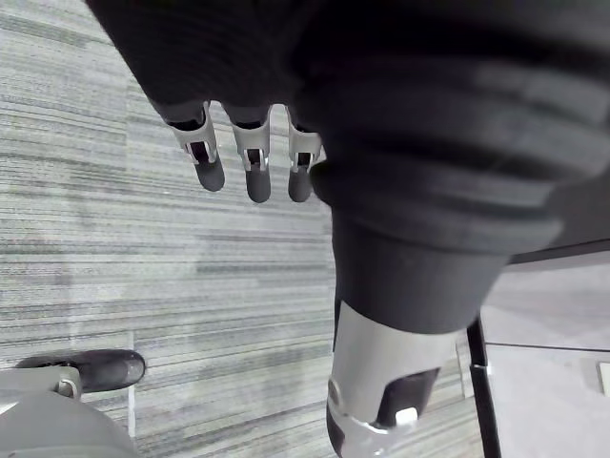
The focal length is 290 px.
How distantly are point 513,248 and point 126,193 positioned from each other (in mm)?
649

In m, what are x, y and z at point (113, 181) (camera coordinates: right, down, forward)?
(-0.381, -0.110, 0.555)

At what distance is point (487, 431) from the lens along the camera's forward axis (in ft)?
3.141

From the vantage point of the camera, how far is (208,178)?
0.173 m

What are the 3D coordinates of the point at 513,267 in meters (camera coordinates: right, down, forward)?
(0.652, 0.093, 0.930)

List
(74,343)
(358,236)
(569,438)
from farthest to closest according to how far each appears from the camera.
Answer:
(569,438)
(74,343)
(358,236)

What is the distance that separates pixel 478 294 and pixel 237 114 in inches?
4.57

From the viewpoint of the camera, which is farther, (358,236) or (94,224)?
(94,224)

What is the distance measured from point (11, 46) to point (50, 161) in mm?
230

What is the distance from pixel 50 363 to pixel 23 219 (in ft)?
0.794

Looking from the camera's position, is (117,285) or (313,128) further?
(117,285)

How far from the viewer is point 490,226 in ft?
0.191

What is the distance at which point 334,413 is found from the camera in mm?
103

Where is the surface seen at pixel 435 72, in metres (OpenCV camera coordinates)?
(0.020, -0.028, 0.048)

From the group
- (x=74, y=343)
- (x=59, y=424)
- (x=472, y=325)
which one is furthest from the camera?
(x=472, y=325)

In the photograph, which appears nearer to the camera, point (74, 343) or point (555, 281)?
point (74, 343)

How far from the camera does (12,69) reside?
505mm

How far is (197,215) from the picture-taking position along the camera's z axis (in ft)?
2.032

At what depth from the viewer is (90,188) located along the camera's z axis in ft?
1.756

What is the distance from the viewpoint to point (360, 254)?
0.067 metres

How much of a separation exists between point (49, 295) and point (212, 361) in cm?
30.3

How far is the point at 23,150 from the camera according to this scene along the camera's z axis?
49.7cm
